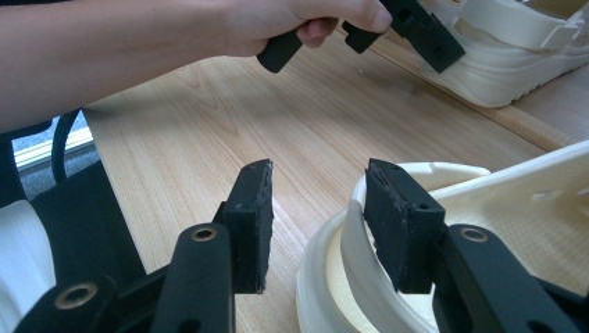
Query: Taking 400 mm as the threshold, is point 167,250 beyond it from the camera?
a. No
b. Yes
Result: a
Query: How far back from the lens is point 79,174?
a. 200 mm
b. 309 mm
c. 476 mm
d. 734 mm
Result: b
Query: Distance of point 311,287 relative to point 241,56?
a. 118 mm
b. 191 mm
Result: b
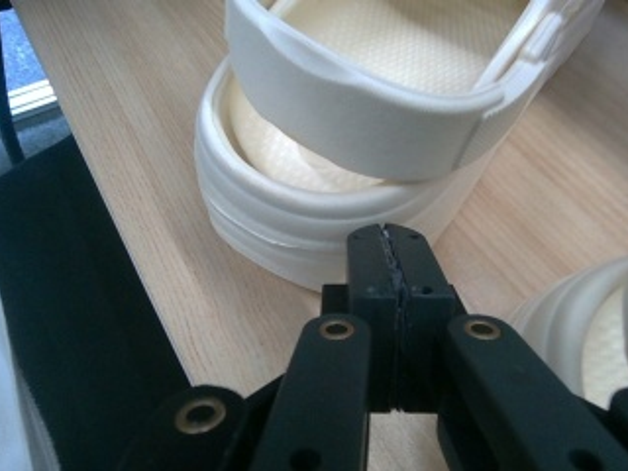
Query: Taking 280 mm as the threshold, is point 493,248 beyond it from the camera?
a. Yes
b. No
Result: b
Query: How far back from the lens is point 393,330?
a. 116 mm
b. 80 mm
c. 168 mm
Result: b
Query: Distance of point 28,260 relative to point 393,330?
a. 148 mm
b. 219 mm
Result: b
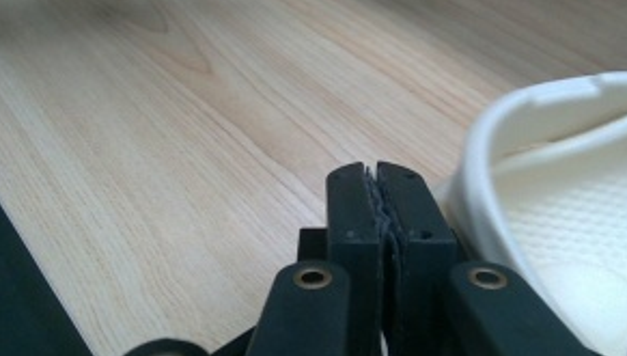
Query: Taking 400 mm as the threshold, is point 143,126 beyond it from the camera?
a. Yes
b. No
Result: b
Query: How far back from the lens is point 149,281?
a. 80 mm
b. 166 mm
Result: b
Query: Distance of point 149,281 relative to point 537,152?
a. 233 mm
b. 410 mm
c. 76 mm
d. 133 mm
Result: d
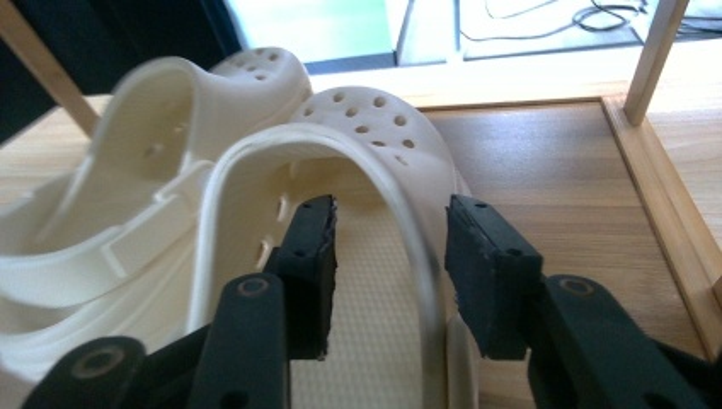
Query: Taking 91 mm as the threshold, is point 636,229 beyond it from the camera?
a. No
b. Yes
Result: b
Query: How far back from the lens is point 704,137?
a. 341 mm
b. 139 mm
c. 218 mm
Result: c
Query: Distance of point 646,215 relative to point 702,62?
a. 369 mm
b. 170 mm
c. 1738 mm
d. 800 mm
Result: b
